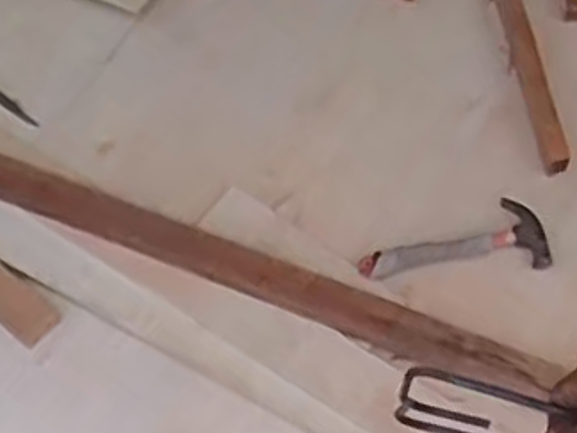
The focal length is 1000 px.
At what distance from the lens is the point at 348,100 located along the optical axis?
1.701 metres

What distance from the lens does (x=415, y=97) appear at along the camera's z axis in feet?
5.569

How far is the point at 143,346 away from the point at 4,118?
1.578ft

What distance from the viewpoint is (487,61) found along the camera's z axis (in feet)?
5.633

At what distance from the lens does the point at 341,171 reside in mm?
1635

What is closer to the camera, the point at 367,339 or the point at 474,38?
the point at 367,339

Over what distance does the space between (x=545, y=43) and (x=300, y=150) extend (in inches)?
18.65

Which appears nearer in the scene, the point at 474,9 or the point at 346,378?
the point at 346,378

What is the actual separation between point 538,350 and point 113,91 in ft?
2.705

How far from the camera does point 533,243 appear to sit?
5.139 feet

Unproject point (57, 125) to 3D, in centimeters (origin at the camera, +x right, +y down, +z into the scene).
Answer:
(-37.0, -15.3, 175.3)

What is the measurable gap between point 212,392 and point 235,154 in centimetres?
39.2

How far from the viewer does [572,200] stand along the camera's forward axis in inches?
62.76

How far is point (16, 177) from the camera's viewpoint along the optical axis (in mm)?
1691

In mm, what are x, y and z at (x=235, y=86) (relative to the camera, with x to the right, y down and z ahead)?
(-85, -223, 1747)

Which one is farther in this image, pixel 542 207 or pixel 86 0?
pixel 86 0

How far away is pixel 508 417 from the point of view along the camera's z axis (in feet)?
4.674

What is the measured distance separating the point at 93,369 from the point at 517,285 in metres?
0.636

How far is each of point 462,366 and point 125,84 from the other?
2.465ft

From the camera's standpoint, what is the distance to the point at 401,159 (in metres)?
1.640

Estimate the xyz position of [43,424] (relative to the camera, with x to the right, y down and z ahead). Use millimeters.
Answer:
(-329, 286, 1512)
